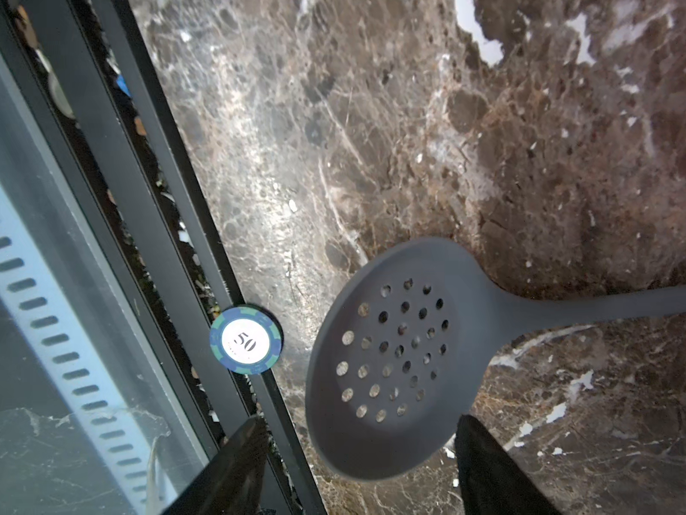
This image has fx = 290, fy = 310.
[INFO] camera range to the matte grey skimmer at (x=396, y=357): 13.3cm.
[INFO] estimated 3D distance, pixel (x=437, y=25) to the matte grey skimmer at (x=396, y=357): 13.3cm.
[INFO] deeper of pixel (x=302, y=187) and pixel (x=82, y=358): Pixel (x=82, y=358).
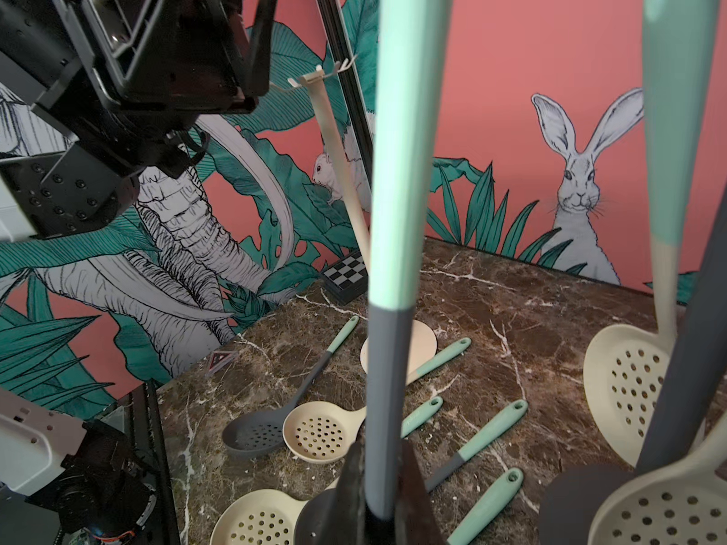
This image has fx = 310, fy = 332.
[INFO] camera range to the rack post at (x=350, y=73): 78.3cm.
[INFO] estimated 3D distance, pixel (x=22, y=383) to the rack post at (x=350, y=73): 90.7cm.
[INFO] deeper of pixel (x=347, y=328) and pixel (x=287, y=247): Pixel (x=287, y=247).
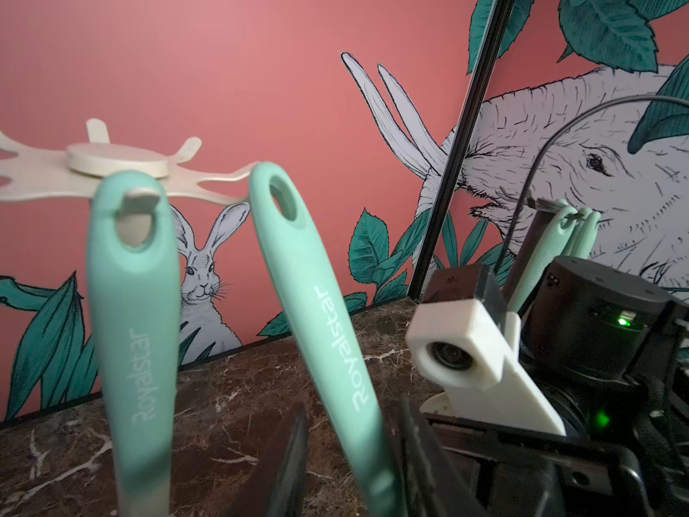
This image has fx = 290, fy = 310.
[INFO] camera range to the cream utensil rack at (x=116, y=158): 8.9cm.
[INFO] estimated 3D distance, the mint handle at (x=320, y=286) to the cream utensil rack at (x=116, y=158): 7.2cm.
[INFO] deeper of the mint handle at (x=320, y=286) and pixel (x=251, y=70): Pixel (x=251, y=70).
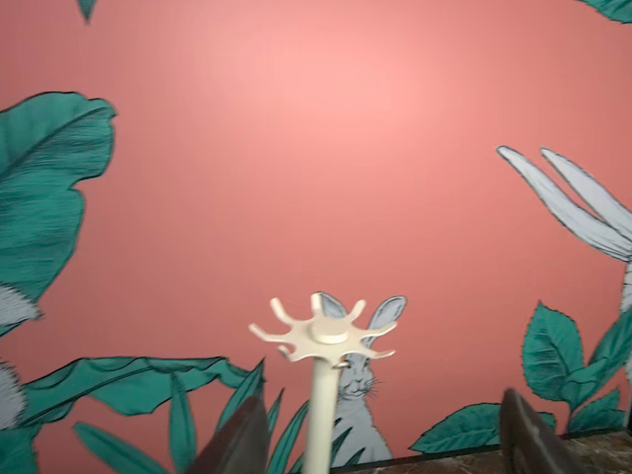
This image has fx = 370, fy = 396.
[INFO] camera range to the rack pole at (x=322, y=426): 27.1cm.
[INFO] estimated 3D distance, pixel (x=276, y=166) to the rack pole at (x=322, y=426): 39.9cm.
